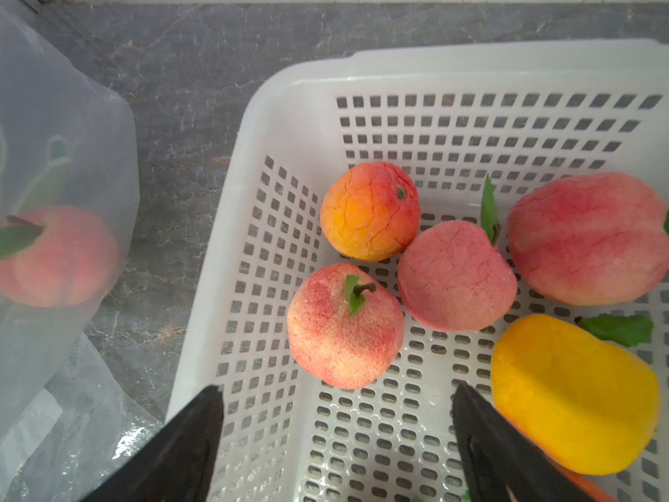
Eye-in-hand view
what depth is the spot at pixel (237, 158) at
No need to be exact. 16 cm
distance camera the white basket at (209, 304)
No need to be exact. 15 cm
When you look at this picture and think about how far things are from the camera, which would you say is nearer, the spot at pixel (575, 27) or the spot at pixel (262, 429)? The spot at pixel (262, 429)
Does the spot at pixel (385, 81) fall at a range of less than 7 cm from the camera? No
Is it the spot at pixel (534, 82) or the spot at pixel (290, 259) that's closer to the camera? The spot at pixel (534, 82)
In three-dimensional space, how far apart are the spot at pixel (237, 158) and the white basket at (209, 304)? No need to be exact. 8 cm
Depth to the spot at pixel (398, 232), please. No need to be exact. 18 cm
